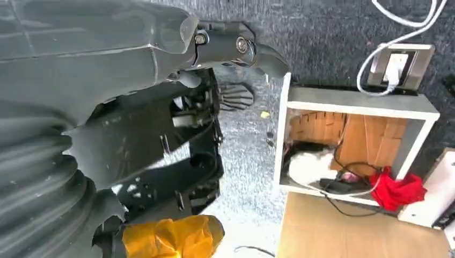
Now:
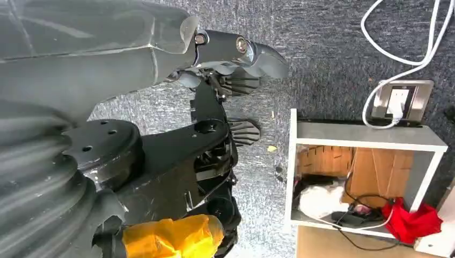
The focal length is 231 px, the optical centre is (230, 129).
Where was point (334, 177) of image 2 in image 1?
[325, 145]
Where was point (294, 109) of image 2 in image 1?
[289, 74]
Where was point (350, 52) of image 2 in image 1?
[350, 12]
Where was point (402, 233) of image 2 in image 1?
[386, 200]
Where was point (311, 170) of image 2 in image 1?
[303, 137]
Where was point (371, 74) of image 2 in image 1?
[370, 37]
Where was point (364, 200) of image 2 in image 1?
[352, 168]
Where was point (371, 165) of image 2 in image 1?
[362, 133]
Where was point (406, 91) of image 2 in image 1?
[405, 57]
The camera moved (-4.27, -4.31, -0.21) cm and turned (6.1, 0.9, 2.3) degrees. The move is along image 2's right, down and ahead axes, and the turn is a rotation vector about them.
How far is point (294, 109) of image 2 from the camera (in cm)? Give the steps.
Match in image 1: (289, 74)
Lens distortion: small
With the camera's turn undone = (289, 74) rotated by (-6.1, -0.9, -2.3) degrees = (282, 97)
Parallax in x = 282 - 294 = -12 px
Pixels from centre = 282 - 230 = 52 px
Depth = (focal length * move right - pixels from centre * move ahead) / parallax = (231 * (-4.27) - 52 * (-0.21)) / (-12) = (-986.37 - (-10.92)) / (-12) = -975.45 / (-12) = 81.3 cm
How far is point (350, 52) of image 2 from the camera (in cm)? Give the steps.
Match in image 1: (350, 12)
Lens distortion: small
With the camera's turn undone = (350, 12) rotated by (-6.1, -0.9, -2.3) degrees = (336, 38)
Parallax in x = 336 - 350 = -14 px
Pixels from centre = 336 - 230 = 106 px
Depth = (focal length * move right - pixels from centre * move ahead) / parallax = (231 * (-4.27) - 106 * (-0.21)) / (-14) = (-986.37 - (-22.26)) / (-14) = -964.11 / (-14) = 68.9 cm
